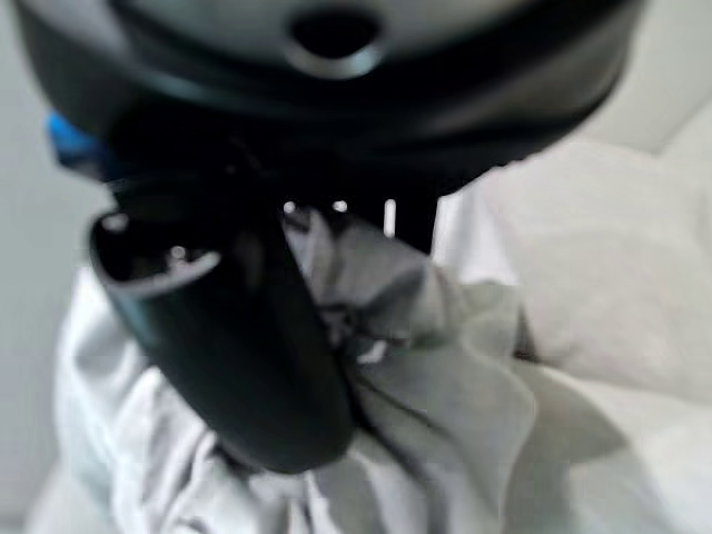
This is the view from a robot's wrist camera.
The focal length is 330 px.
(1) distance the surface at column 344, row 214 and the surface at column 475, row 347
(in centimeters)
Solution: 5.1
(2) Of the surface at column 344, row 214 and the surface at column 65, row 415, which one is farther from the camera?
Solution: surface at column 65, row 415
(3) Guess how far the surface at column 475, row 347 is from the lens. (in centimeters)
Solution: 9.2
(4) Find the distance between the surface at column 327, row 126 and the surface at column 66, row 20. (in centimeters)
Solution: 3.3
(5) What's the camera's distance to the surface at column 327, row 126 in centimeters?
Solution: 4.8
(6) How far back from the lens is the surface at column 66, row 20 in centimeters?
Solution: 3.9
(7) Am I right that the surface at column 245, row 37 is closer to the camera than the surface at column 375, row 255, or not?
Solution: Yes
